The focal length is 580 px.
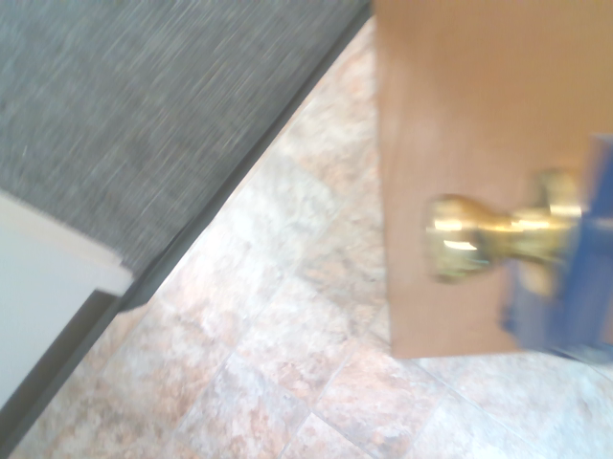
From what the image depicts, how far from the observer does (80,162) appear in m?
1.241

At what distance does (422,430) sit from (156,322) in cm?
57.2

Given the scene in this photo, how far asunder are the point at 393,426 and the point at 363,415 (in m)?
0.061

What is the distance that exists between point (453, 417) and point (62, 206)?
90.3cm

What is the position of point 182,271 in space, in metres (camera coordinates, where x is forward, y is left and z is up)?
(1.213, 0.261, -0.098)

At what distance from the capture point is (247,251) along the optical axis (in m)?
1.220

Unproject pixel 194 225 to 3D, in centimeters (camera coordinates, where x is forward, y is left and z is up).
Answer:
(121.3, 23.6, -0.2)

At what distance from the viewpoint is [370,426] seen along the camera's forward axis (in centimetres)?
113.9

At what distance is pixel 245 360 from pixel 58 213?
1.629 ft

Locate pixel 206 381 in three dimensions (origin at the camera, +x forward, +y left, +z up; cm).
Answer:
(116.9, 20.3, -31.6)

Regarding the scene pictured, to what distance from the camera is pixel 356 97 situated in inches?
50.68

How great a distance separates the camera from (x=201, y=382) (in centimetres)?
116.9

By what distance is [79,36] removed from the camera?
129.4 cm

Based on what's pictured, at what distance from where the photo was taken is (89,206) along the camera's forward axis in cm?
122.5

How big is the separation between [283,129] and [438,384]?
0.620m

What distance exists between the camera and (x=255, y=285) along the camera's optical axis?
1.205m

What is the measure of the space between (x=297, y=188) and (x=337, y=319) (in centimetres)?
29.1

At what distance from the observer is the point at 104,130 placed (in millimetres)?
1251
